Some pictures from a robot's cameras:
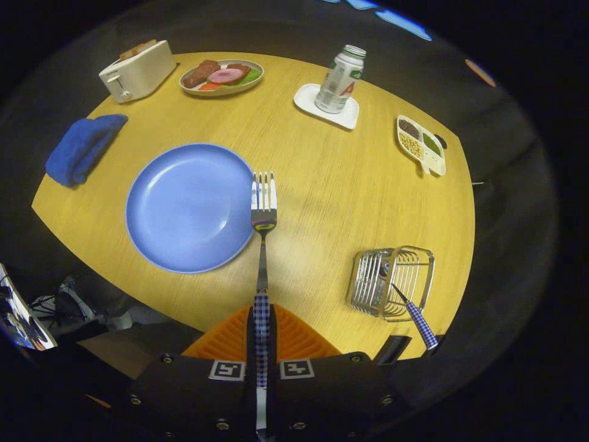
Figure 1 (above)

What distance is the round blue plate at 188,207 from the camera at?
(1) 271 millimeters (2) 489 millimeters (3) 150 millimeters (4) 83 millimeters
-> 1
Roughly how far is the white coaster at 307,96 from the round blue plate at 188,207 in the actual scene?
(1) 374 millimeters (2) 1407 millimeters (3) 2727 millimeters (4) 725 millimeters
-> 1
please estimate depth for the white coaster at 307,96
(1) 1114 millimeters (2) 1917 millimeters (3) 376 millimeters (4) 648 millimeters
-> 3
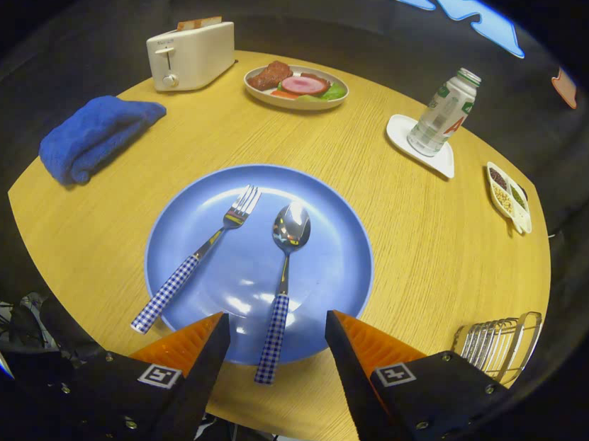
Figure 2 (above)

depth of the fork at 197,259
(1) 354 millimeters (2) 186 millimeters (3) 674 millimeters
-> 2
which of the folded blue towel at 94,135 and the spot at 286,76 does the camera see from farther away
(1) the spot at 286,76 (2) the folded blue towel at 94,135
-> 1
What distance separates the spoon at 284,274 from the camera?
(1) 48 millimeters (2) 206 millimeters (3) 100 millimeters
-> 2
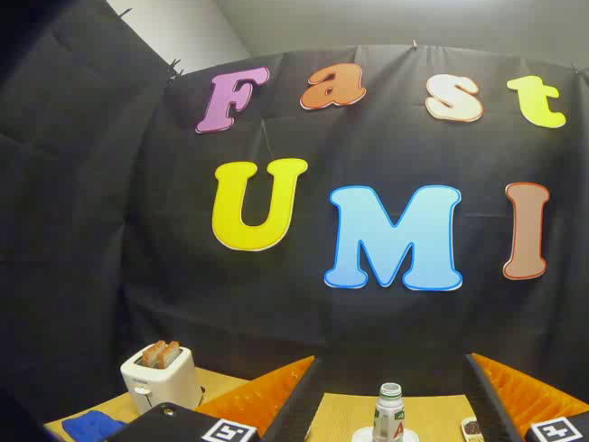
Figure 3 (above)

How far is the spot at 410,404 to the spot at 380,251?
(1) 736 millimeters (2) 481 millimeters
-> 2
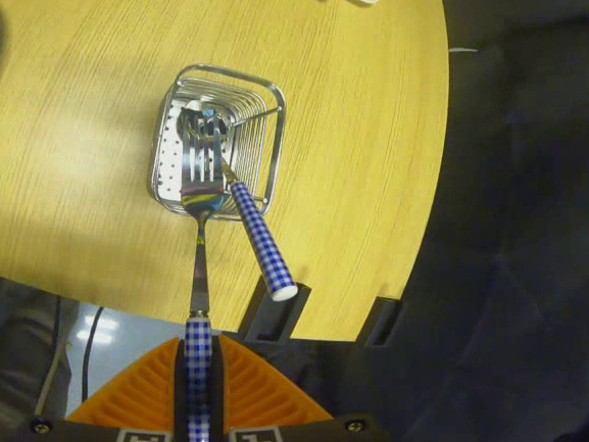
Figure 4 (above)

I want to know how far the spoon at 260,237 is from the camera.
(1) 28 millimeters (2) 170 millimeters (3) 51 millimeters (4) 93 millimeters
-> 2
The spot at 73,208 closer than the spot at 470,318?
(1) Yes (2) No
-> 1
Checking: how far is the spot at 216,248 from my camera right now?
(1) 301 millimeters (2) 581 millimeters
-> 1
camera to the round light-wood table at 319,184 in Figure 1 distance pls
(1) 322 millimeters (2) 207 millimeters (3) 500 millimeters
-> 1
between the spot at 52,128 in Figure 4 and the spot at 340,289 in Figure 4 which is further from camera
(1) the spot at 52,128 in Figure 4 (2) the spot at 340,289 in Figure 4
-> 2
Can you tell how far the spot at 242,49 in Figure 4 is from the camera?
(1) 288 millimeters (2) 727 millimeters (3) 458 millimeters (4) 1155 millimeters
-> 1
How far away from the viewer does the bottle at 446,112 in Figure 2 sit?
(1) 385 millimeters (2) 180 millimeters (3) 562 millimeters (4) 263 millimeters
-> 4
